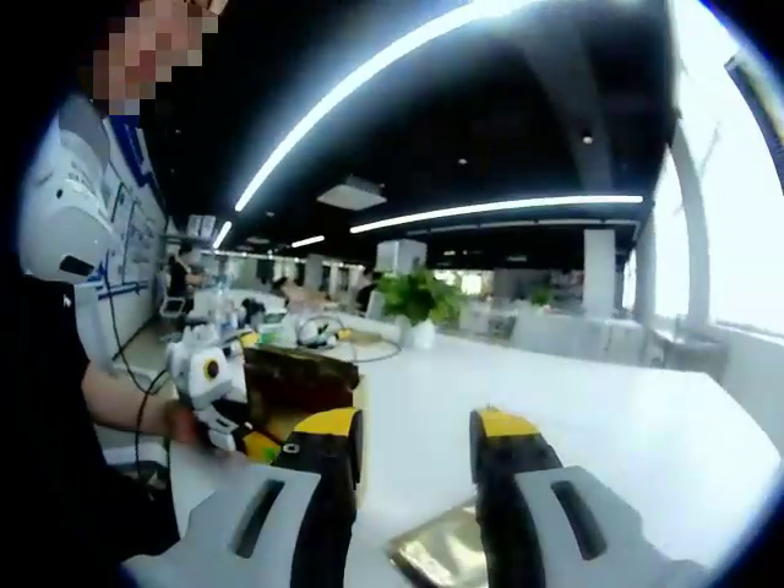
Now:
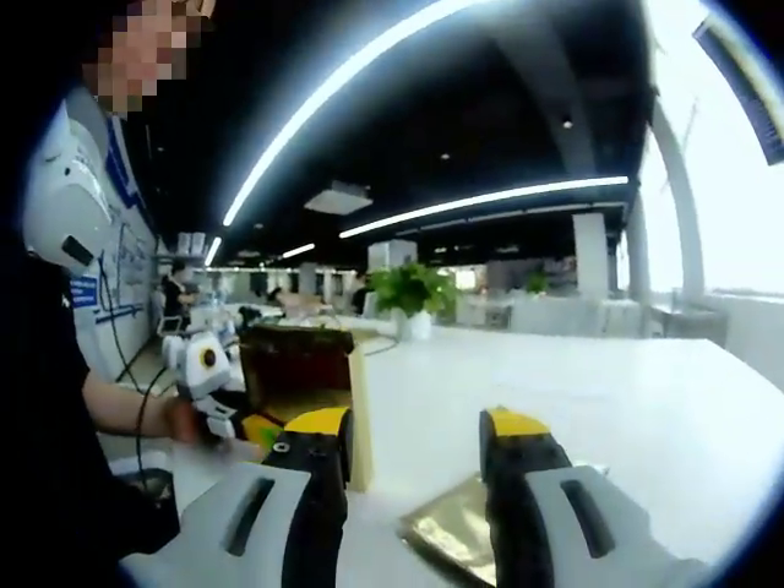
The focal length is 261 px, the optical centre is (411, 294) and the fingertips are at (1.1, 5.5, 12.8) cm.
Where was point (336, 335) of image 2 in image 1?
[341, 367]
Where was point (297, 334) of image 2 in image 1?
[303, 362]
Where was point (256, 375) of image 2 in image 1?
[260, 394]
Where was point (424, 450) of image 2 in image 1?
[418, 470]
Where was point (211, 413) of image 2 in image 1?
[212, 425]
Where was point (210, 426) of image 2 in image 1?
[211, 438]
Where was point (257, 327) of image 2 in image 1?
[264, 350]
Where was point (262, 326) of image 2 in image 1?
[269, 348]
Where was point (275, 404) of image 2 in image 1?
[277, 421]
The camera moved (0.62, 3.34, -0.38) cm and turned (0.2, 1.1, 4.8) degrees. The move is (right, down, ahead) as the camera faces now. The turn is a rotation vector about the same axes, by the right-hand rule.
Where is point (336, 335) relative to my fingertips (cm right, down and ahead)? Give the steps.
Same point in image 1: (341, 367)
Lens distortion: too large to triangulate
Depth ≈ 21.1 cm
Right of the camera ≈ -6.4 cm
Down from the camera ≈ 3.4 cm
Offset = (right, down, depth) - fingertips = (-6.4, 3.4, 21.1) - (1.1, 5.5, 12.8) = (-7.5, -2.1, 8.3) cm
If I closed now, would that point be between the fingertips? no
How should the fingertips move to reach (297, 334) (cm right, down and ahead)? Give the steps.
Same point in image 1: (303, 362)
Lens distortion: too large to triangulate
Depth ≈ 21.0 cm
Right of the camera ≈ -10.0 cm
Down from the camera ≈ 3.4 cm
Offset = (right, down, depth) - fingertips = (-10.0, 3.4, 21.0) - (1.1, 5.5, 12.8) = (-11.1, -2.1, 8.2) cm
If I closed now, would that point be between the fingertips? no
